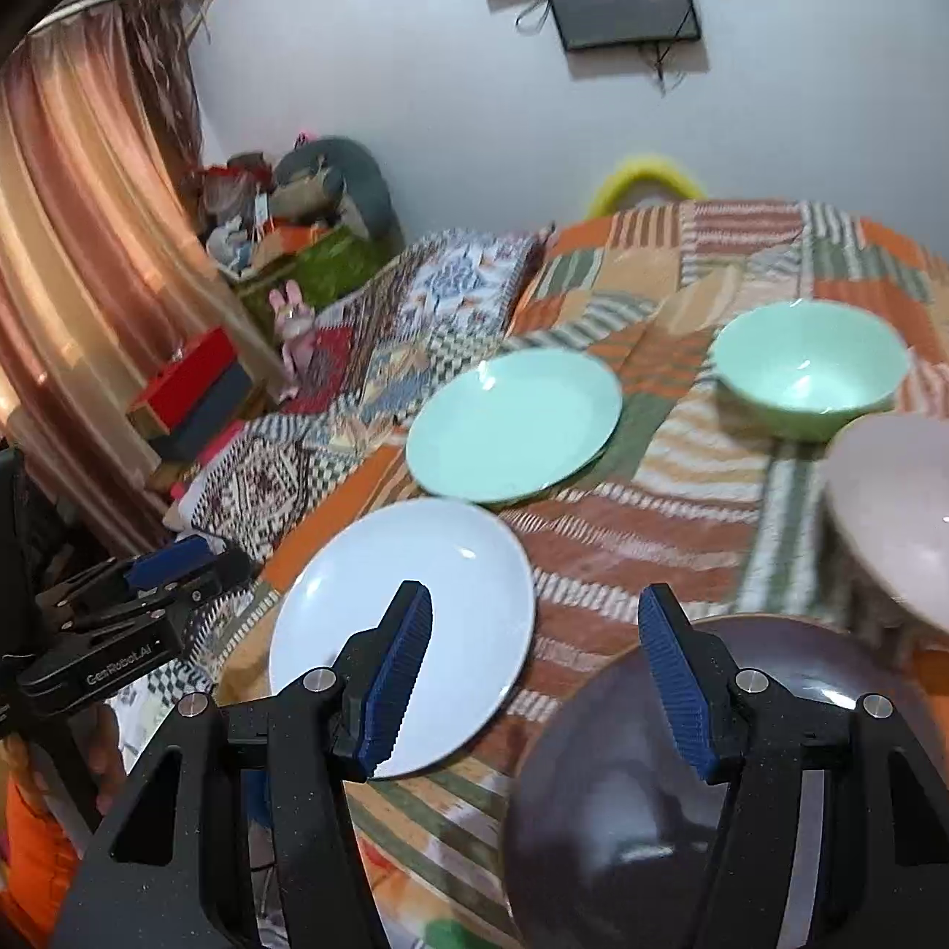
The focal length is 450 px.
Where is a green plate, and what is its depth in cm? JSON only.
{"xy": [512, 424], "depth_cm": 37.9}
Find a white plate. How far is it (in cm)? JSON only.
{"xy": [468, 620], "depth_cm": 25.0}
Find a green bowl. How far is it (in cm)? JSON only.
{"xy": [808, 366], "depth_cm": 29.2}
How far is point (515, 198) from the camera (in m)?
1.283
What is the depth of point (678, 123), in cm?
95.5
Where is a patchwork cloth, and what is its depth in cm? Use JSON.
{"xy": [691, 504], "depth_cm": 26.2}
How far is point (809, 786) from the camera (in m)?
0.128
